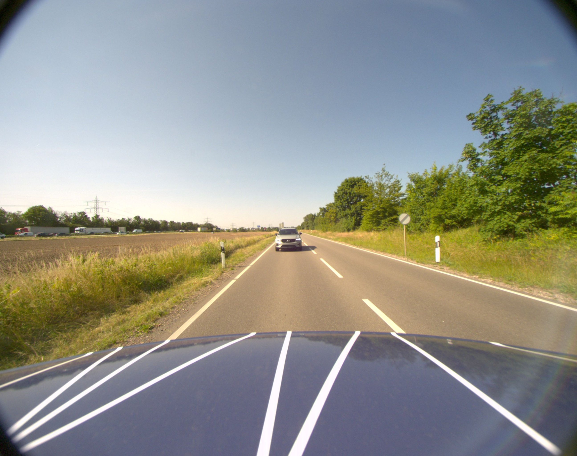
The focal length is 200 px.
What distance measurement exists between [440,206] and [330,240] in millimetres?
14623

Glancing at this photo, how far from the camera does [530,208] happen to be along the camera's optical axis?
8.32 m

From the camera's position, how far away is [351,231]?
97.7ft

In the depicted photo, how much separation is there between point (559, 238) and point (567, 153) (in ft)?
9.83

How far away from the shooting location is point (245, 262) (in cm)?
1050

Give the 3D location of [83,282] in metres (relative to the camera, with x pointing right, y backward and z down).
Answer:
(-4.98, -4.89, 1.27)

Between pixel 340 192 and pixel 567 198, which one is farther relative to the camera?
pixel 340 192

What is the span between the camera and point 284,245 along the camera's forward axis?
1315cm

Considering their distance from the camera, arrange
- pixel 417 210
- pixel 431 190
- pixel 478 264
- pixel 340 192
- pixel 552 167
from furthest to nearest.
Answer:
pixel 340 192, pixel 417 210, pixel 431 190, pixel 552 167, pixel 478 264

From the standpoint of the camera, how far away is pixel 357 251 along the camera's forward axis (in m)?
13.8

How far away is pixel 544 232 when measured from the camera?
27.4ft

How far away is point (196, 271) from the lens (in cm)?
797

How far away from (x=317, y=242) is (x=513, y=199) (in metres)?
15.7

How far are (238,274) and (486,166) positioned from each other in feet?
37.7

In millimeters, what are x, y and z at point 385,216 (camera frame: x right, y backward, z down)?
(10333, -21942, -1445)

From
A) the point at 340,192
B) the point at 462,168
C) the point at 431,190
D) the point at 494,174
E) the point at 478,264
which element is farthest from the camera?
the point at 340,192

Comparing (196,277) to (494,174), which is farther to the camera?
(494,174)

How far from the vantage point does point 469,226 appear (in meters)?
12.8

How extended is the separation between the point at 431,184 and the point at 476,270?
9.93 m

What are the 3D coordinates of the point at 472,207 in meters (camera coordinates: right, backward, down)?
(8.77, -9.72, -1.08)

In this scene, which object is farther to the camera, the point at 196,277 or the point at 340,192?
the point at 340,192

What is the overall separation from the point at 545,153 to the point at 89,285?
15.1m

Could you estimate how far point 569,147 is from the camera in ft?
24.5
